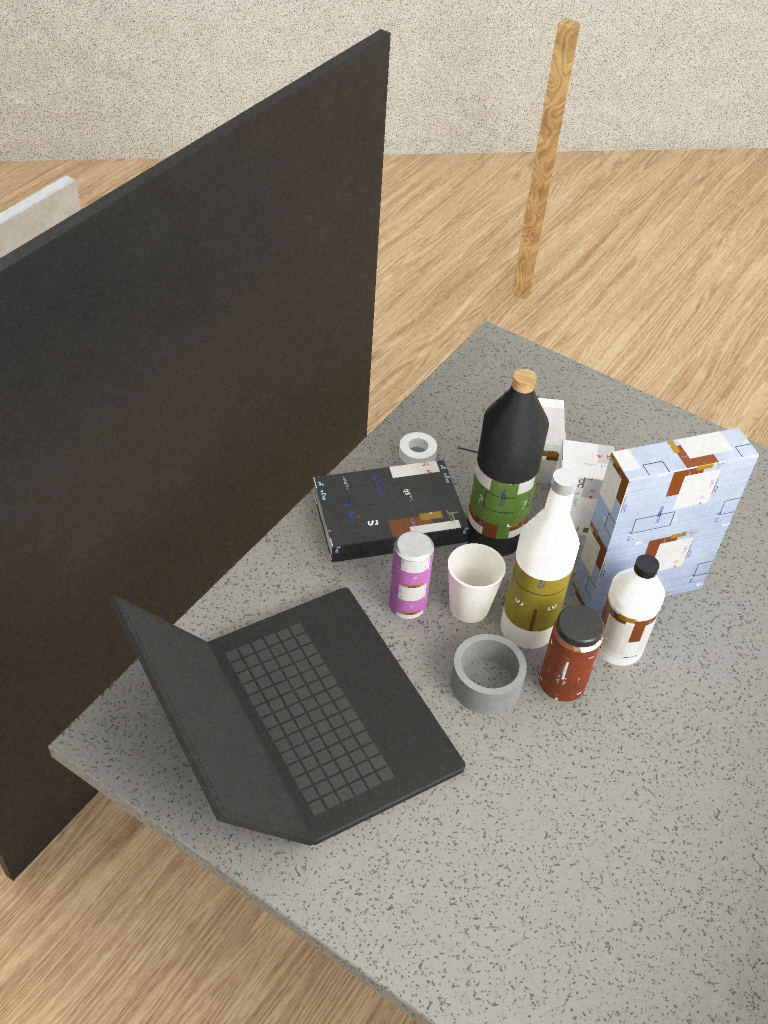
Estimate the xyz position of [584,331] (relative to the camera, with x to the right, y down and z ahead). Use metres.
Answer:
(0.574, -0.517, 3.138)

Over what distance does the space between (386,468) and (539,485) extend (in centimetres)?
24.5

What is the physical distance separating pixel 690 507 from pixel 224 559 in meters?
0.979

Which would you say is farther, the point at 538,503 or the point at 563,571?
the point at 538,503

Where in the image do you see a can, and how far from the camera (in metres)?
[410,574], 1.451 metres

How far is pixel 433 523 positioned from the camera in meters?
1.605

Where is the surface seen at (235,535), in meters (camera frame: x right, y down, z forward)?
(-0.284, 0.045, 2.096)

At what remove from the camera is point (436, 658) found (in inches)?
58.58

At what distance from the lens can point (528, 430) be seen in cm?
143.8

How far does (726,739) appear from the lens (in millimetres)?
1428

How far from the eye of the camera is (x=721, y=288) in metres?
3.315

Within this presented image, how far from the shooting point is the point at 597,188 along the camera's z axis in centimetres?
365.6

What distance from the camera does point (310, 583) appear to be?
5.126 feet

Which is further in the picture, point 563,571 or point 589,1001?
point 563,571

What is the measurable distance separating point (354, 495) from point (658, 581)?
1.541 feet

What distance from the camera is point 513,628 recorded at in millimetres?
1490

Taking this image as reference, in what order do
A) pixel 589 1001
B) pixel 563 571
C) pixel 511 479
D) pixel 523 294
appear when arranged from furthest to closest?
pixel 523 294 > pixel 511 479 > pixel 563 571 > pixel 589 1001

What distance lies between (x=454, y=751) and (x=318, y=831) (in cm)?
20.1

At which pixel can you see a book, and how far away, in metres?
(388, 508), 1.620 metres
